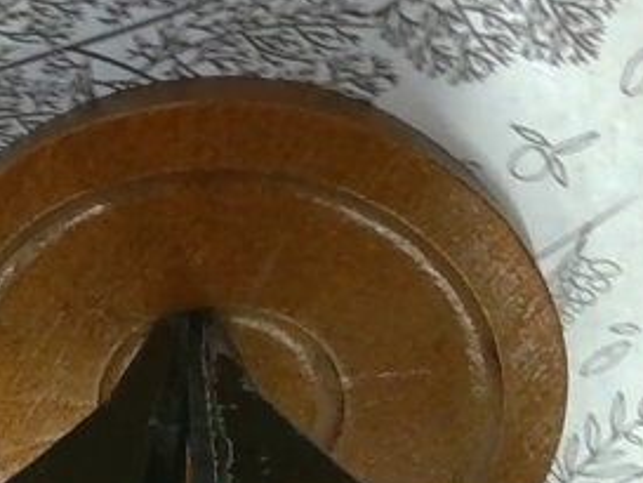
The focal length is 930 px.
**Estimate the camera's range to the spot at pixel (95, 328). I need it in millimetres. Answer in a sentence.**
The spot at pixel (95, 328) sits 143 millimetres from the camera.

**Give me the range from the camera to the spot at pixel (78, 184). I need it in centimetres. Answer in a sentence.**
Relative to the camera, the spot at pixel (78, 184) sits at a depth of 13.1 centimetres.

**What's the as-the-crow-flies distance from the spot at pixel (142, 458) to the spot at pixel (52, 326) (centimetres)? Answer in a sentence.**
The distance separating the spot at pixel (142, 458) and the spot at pixel (52, 326) is roughly 6.2 centimetres.

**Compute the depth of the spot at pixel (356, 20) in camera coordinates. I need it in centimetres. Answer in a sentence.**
The depth of the spot at pixel (356, 20) is 13.2 centimetres.

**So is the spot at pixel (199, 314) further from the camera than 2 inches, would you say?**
yep

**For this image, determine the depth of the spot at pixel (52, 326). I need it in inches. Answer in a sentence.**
Looking through the camera, the spot at pixel (52, 326) is about 5.6 inches away.

